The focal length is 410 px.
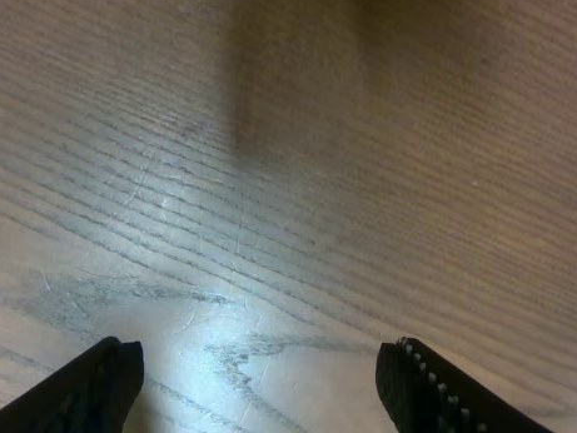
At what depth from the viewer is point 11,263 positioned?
0.187 m

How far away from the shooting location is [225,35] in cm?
16.6

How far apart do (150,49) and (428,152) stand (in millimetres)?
130

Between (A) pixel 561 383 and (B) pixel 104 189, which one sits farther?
(A) pixel 561 383

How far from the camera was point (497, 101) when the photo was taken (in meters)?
0.186

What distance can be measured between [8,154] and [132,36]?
0.076 metres

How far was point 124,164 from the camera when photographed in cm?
17.8

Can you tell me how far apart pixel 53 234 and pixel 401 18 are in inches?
7.17

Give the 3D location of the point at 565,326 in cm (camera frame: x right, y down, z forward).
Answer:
(15.0, 6.0, 22.9)

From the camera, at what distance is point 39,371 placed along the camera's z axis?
0.680 feet

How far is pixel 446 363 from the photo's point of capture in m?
0.081

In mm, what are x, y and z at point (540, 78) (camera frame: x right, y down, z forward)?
(110, -61, 185)

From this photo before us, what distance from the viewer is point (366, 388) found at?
9.09 inches

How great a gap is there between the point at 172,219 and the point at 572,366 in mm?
237

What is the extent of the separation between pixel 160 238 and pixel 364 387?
140mm

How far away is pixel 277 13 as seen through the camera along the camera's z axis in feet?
0.541

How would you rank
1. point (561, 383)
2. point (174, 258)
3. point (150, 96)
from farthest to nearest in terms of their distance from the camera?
point (561, 383), point (174, 258), point (150, 96)

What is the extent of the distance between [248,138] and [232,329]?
99 millimetres

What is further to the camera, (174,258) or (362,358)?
(362,358)

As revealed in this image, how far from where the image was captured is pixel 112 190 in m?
0.181

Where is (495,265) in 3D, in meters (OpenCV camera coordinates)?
(0.105, 0.025, 0.213)

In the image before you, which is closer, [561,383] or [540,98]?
[540,98]

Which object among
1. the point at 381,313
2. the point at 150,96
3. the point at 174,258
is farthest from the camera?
the point at 381,313
